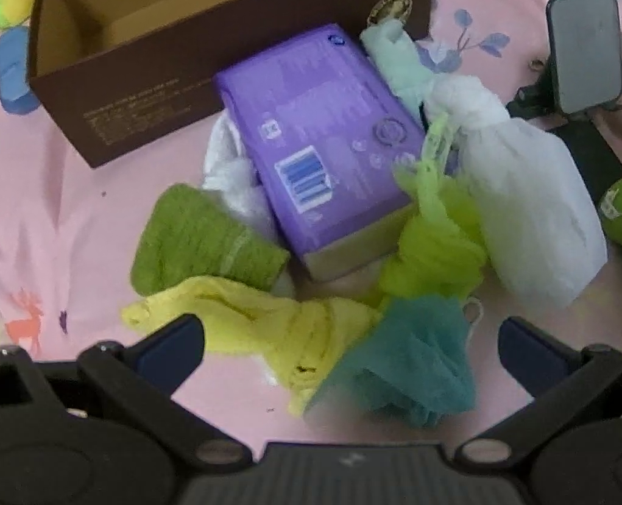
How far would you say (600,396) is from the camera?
73mm

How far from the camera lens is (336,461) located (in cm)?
6.2

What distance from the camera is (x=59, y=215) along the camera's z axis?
336mm

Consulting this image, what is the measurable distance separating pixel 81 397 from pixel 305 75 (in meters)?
0.244

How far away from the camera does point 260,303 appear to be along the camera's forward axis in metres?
0.212

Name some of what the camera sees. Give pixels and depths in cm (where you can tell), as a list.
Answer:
- teal mesh puff [412,362]
- yellow cloth [256,313]: 21.1 cm
- brown box [232,5]: 25.2 cm
- pink sheet [7,231]: 35.7 cm
- purple packet [323,145]: 25.4 cm

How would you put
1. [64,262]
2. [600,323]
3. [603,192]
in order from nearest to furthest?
[600,323] < [603,192] < [64,262]

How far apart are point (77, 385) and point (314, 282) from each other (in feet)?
0.631

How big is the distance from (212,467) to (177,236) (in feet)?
0.547

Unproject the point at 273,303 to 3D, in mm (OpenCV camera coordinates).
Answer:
(-18, 24, 214)

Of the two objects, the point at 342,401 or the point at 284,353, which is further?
the point at 342,401

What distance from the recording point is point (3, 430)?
0.200ft

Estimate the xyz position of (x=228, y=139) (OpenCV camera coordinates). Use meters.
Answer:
(-0.052, -0.069, 0.273)

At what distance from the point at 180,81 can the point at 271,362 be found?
203mm

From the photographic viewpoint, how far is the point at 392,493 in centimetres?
5.4

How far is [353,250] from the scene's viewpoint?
0.834ft

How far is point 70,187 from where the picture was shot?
34.4cm

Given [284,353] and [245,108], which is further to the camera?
[245,108]
